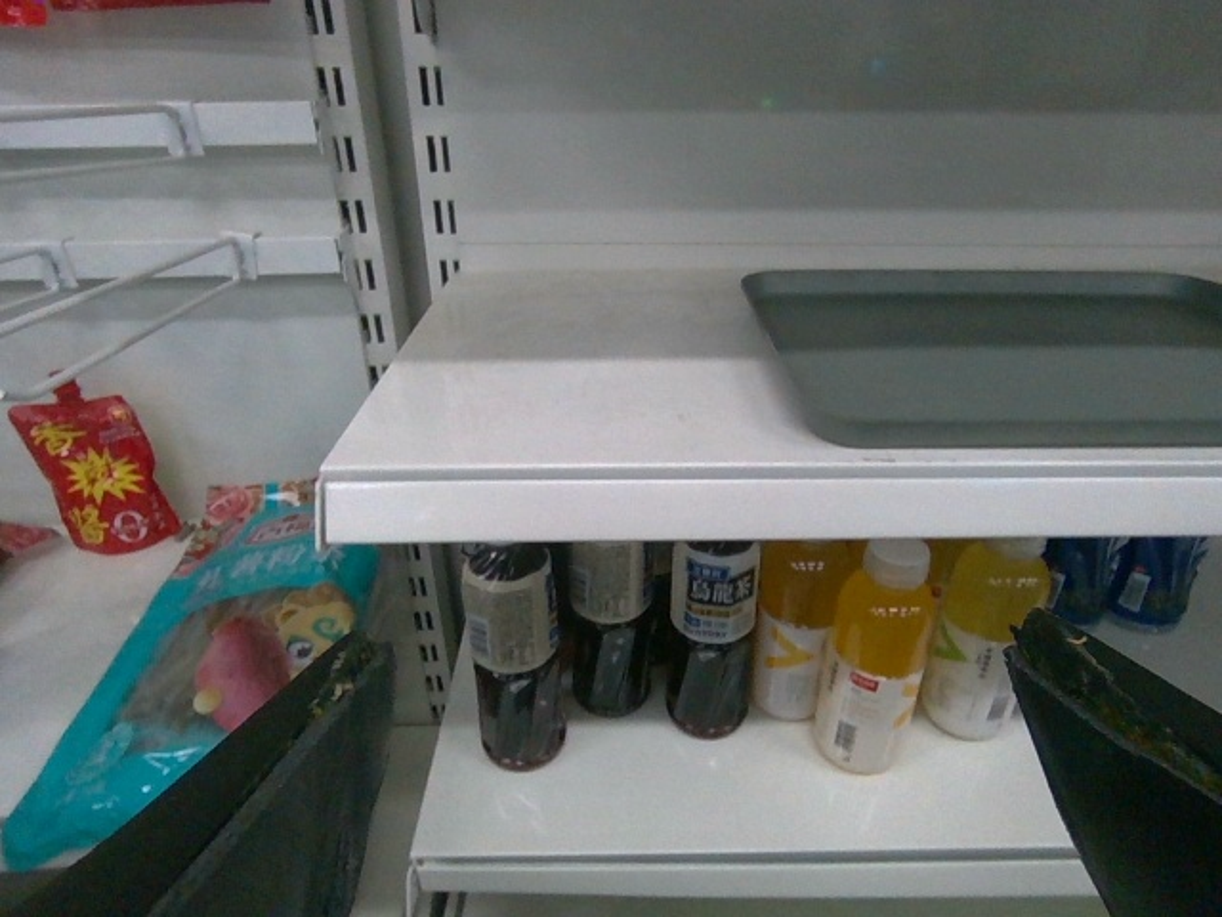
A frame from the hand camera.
[request] How far should the jaws open to grab the red snack pouch? Report lengths in centimetres. Just the number.
[reply] 9.4
[request] Which is closest to the camera between the red snack pouch and the blue-green bag?
[reply] blue-green bag
[request] The red snack pouch — how long is it? Report lengths in centimetres. Just the number.
[reply] 15.7
